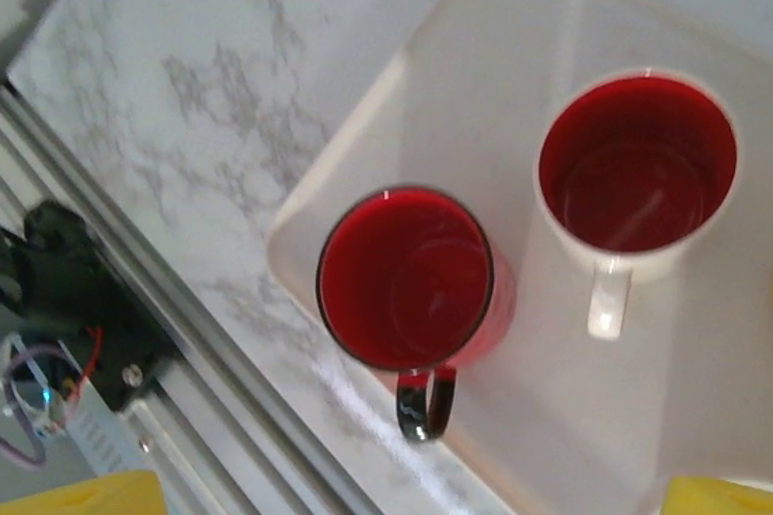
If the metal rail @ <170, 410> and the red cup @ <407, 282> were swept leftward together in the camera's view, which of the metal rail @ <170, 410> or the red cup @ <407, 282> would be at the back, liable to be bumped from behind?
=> the red cup
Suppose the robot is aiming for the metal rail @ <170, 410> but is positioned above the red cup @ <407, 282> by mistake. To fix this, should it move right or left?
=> left
